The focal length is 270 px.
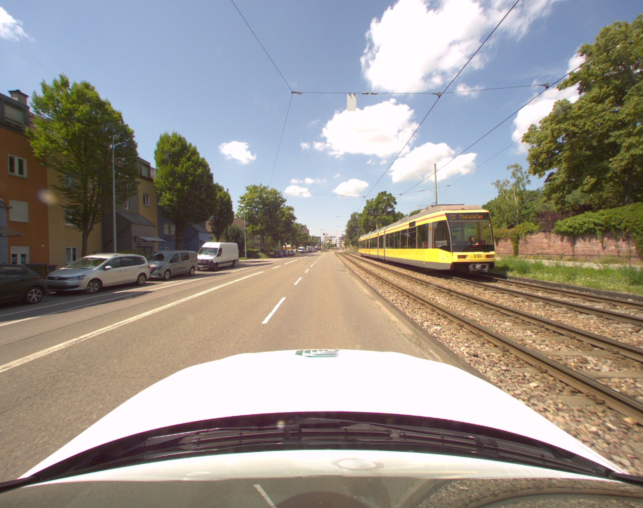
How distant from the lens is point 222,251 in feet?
84.5

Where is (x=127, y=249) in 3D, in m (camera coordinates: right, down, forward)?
(-15.82, -0.39, 21.50)

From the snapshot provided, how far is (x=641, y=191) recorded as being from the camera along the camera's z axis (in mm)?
21955

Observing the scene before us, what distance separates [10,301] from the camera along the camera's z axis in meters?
8.73

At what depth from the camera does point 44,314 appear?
7.28 metres

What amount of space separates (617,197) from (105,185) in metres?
40.0

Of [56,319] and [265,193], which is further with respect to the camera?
[265,193]

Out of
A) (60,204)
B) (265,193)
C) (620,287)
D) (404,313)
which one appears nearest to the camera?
(404,313)

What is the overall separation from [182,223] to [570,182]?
33.6 meters

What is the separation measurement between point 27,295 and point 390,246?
2031 cm

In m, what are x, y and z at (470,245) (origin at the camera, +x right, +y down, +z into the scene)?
(7.55, -0.44, 13.95)

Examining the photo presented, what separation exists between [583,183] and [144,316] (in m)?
23.6

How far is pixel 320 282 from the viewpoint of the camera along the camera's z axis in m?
12.5

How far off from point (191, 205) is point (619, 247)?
33.2m

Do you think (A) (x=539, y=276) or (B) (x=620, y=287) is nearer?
(B) (x=620, y=287)

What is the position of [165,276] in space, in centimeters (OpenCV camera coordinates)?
(-999, 142, 1701)

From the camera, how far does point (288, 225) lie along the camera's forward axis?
220ft

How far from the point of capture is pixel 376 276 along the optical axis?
14.2 metres

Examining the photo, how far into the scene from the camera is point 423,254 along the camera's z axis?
14.4m

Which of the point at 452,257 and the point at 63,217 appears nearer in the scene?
the point at 452,257

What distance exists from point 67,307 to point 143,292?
8.55 feet

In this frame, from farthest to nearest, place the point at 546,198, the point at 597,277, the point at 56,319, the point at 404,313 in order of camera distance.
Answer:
the point at 546,198 → the point at 597,277 → the point at 56,319 → the point at 404,313

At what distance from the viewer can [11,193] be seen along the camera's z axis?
15.3 meters
